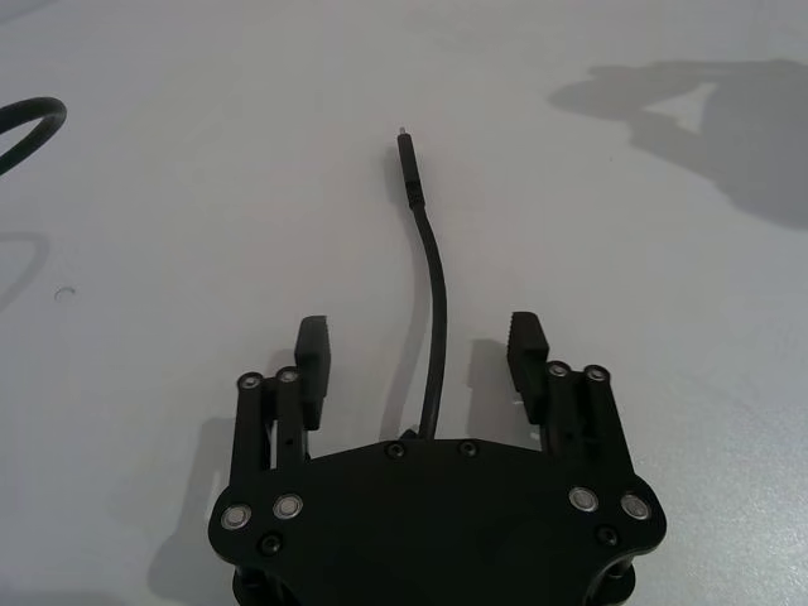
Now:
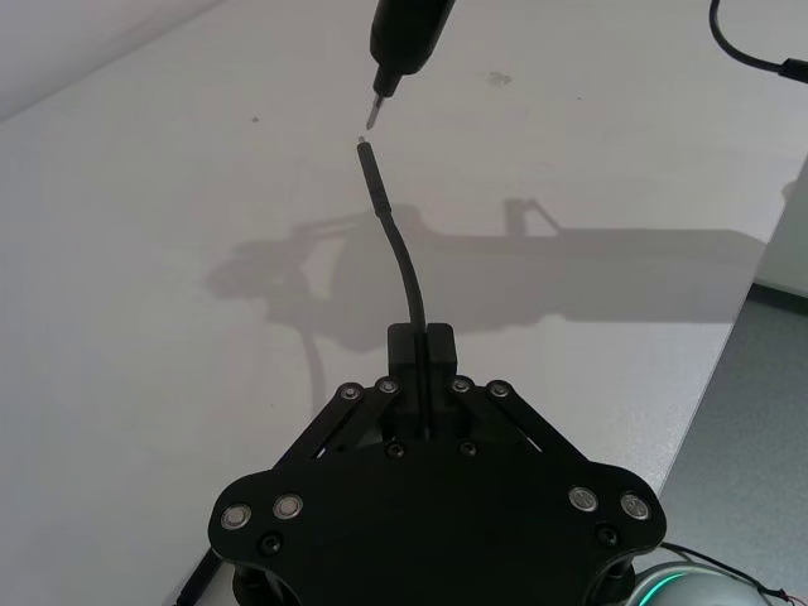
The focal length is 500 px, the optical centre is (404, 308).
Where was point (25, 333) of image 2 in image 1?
[149, 189]
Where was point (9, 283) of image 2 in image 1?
[132, 136]
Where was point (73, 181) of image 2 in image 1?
[203, 38]
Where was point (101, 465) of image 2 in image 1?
[234, 343]
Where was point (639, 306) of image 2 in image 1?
out of view
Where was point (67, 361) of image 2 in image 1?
[195, 224]
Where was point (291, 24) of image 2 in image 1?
out of view
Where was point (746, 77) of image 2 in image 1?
out of view
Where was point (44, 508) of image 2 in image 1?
[169, 381]
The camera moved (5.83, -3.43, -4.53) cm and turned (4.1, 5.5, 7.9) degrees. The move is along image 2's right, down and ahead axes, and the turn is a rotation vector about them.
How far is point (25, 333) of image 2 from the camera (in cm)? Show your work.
Same point in image 1: (149, 189)
Lens distortion: small
Without the rotation = (149, 189) rotated by (-4.1, -5.5, -7.9) degrees = (77, 261)
Shift in y = 261 - 333 = -72 px
Pixels from centre = 261 - 308 = -47 px
Depth = (focal length · move down - pixels from centre · move ahead) / shift = (500 · (-3.43) - (-47) · (-4.53)) / (-72) = (-1715 - 212.91) / (-72) = -1927.91 / (-72) = 26.8 cm
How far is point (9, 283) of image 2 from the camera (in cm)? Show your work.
Same point in image 1: (132, 136)
Lens distortion: small
Without the rotation = (132, 136) rotated by (-4.1, -5.5, -7.9) degrees = (52, 209)
Shift in y = 209 - 283 = -74 px
Pixels from centre = 209 - 308 = -99 px
Depth = (focal length · move down - pixels from centre · move ahead) / shift = (500 · (-3.43) - (-99) · (-4.53)) / (-74) = (-1715 - 448.47) / (-74) = -2163.47 / (-74) = 29.2 cm
